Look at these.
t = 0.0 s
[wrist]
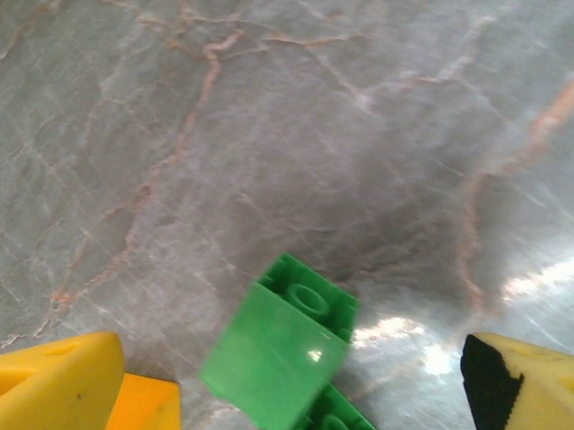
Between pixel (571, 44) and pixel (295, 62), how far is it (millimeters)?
76
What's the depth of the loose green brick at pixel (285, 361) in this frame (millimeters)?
104
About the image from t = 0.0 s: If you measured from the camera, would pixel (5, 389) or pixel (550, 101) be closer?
pixel (5, 389)
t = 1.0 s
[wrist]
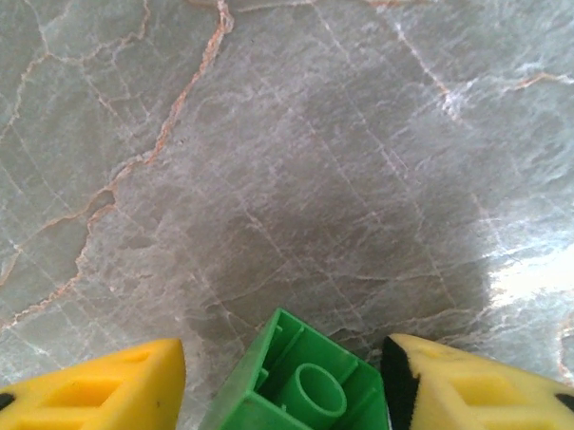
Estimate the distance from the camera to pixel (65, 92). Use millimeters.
92
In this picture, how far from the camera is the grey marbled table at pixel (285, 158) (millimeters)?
86
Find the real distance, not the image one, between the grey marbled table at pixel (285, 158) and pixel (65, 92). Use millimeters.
58
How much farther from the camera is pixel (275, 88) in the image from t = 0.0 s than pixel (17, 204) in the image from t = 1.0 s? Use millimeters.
21
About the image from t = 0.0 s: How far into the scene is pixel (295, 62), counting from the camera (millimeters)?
120
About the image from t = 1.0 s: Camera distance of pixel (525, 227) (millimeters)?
81
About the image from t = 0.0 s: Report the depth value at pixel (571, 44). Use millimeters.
101
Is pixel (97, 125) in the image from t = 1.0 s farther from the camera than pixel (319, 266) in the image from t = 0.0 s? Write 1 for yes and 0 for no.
0
